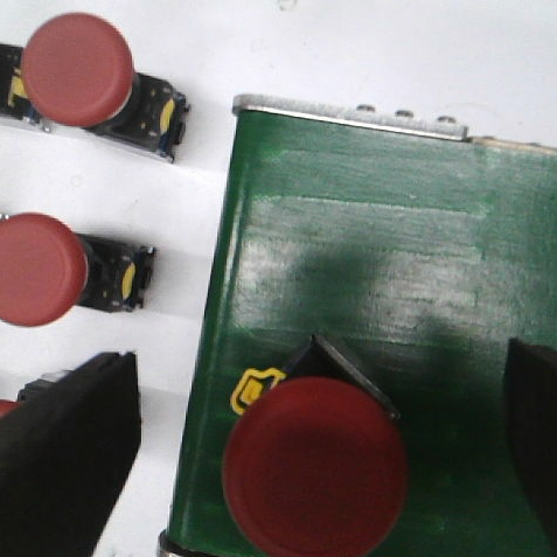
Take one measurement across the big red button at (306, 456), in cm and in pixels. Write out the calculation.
True size ~ 3.9 cm
Endpoints: (251, 405), (389, 532)
Apparent size = sqrt((389 - 251)**2 + (532 - 405)**2) = 188 px
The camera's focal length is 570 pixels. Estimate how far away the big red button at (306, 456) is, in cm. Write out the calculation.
Distance = focal length * true size / apparent size = 570 * 3.9 / 188 = 11.8 cm
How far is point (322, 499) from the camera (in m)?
0.119
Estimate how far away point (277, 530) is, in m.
0.119
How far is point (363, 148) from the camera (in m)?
0.192
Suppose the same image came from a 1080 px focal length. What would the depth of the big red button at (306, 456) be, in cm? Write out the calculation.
Distance = focal length * true size / apparent size = 1080 * 3.9 / 188 = 22.4 cm
